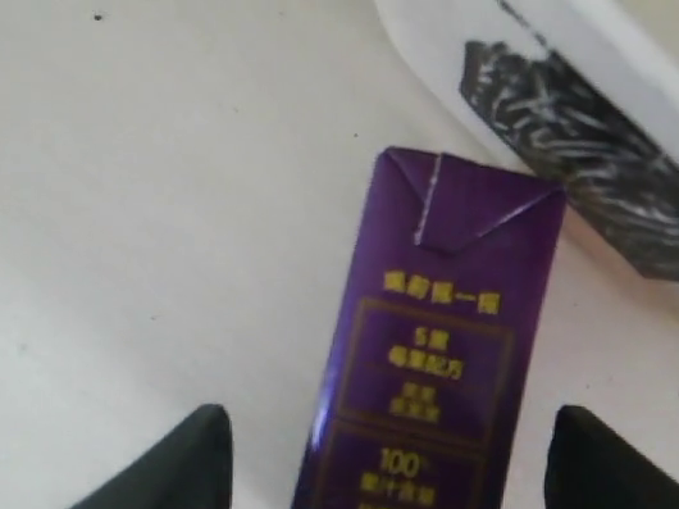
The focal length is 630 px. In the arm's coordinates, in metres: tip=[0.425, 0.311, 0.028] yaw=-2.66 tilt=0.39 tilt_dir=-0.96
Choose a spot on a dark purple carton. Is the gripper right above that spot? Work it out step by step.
Dark purple carton: pixel (425, 409)
Where the gripper would land: (394, 449)
Gap right in the image ≈ 0.005 m
Gap up in the image ≈ 0.012 m
Image right, in the arm's axes = (cos(yaw), sin(yaw)) = (cos(-2.66), sin(-2.66)) = (-0.886, -0.463)
Image up, in the arm's axes = (-sin(yaw), cos(yaw)) = (0.463, -0.886)
Move = gap right · image right + gap up · image up = 0.005 · (-0.886, -0.463) + 0.012 · (0.463, -0.886) = (0.001, -0.013) m
Target = tip + move = (0.425, 0.311) + (0.001, -0.013) = (0.426, 0.298) m
Length of the move = √(0.001² + (-0.013)²) = 0.013 m
Lined up (within 0.02 m)? 0.013 < 0.02, so yes
